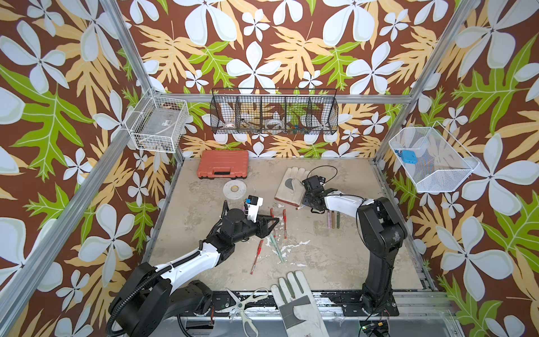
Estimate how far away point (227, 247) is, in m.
0.63
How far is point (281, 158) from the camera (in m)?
1.27
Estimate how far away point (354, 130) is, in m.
1.11
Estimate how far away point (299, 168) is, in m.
1.16
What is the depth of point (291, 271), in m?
0.83
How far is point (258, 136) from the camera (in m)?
1.15
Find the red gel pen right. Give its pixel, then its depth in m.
(284, 217), 0.978 m
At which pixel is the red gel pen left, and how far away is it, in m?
(262, 242), 0.907 m
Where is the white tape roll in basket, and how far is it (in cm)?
(274, 125), 110.0 cm
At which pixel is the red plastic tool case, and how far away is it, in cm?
(212, 164), 112.9 cm
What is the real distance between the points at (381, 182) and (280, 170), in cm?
57.0
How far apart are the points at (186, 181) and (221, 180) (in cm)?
19.1
